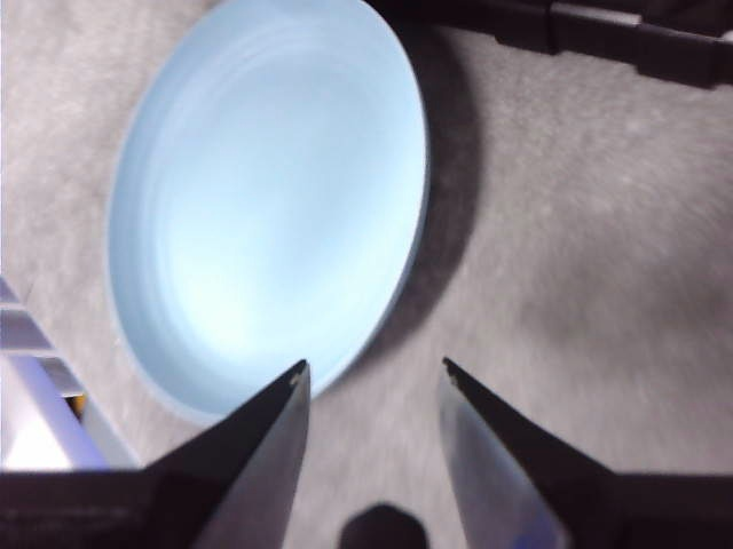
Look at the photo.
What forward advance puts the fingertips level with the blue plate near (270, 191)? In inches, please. 6.3 inches
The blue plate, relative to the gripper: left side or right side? Left
